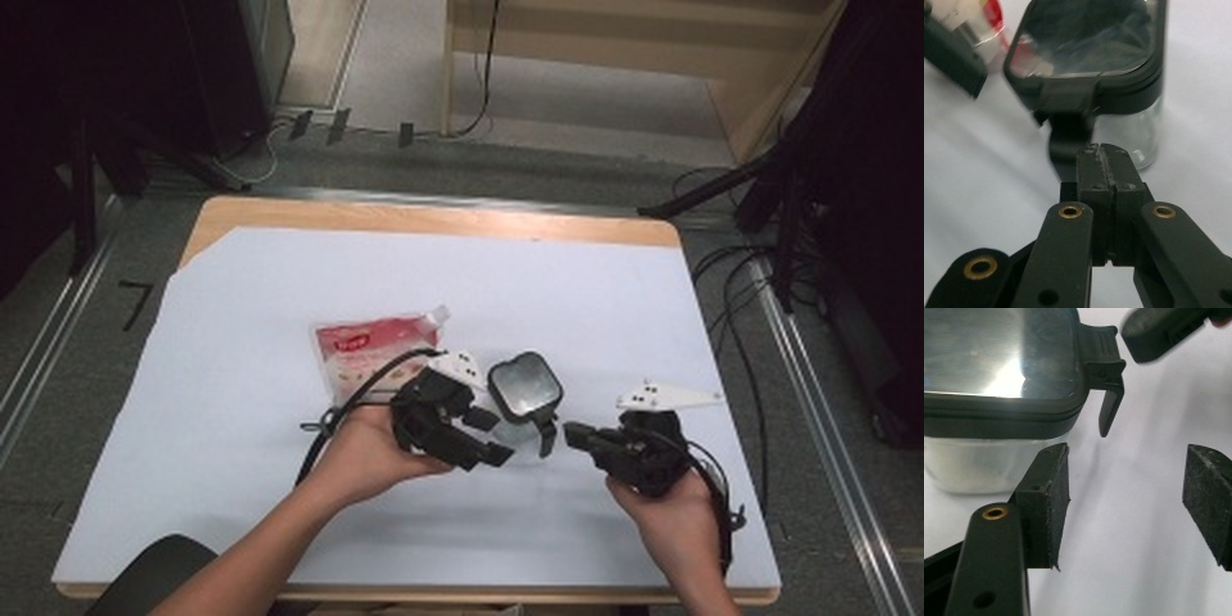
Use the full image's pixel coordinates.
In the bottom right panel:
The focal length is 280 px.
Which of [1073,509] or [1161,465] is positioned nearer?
[1073,509]

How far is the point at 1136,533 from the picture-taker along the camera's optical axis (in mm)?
176

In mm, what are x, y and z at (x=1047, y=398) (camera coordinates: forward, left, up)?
(104, 11, 24)

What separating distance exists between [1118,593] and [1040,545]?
103mm

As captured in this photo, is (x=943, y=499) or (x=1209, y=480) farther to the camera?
(x=943, y=499)

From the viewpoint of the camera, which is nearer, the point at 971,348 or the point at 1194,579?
the point at 971,348

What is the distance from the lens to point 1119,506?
0.182 m

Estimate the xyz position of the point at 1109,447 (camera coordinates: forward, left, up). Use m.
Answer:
(0.201, -0.023, 0.011)

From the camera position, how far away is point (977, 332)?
4.35 inches

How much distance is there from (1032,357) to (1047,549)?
0.075 meters

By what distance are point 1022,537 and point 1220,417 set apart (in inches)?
9.25

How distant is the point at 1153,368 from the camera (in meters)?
0.249

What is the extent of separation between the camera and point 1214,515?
0.081m

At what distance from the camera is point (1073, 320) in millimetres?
129

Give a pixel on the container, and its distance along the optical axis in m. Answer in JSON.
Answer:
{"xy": [982, 390], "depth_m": 0.099}

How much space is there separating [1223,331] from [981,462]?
312 mm

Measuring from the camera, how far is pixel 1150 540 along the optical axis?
0.176 m

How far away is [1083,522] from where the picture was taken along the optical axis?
172 millimetres
